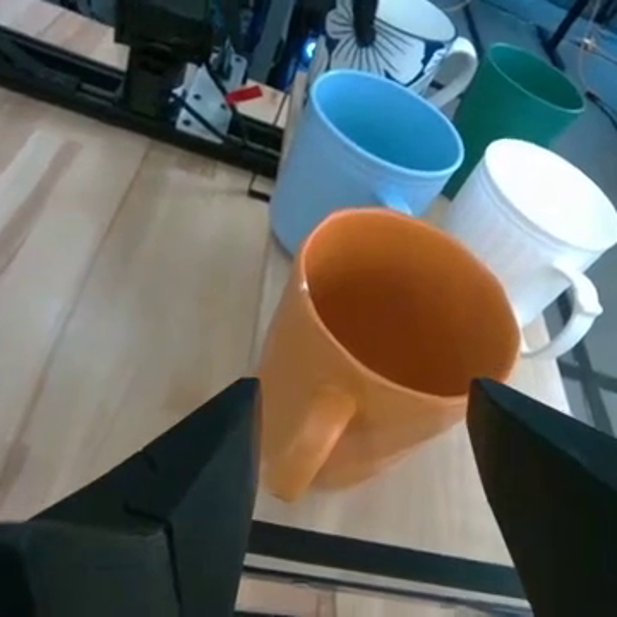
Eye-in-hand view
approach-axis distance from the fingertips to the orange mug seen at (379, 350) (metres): 0.13
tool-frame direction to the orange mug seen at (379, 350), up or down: down
